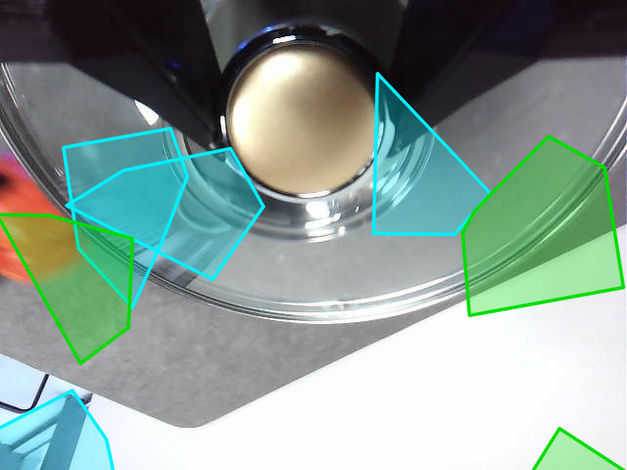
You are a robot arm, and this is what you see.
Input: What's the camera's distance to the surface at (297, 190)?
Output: ~11.6 cm
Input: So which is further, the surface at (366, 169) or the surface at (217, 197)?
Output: The surface at (217, 197)
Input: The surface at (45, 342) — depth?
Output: ~80.5 cm
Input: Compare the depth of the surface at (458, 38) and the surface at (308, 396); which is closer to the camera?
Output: The surface at (458, 38)
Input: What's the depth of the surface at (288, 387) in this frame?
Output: ~93.7 cm
